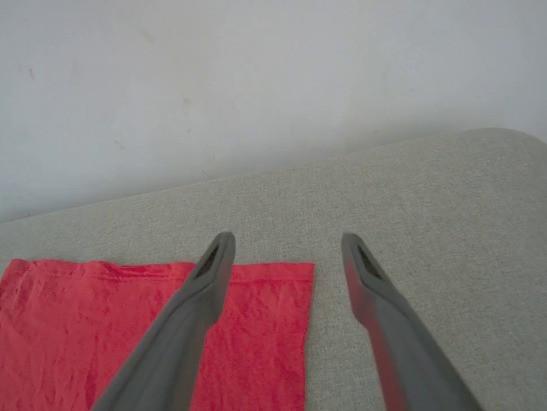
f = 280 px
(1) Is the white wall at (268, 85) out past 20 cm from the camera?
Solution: yes
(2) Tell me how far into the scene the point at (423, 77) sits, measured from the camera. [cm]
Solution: 37.9 cm
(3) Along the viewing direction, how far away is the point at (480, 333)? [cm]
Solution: 21.7 cm
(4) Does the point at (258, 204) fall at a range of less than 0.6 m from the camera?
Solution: yes
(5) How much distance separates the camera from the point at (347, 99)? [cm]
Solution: 40.0 cm
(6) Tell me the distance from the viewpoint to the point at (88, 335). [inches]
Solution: 10.2 in
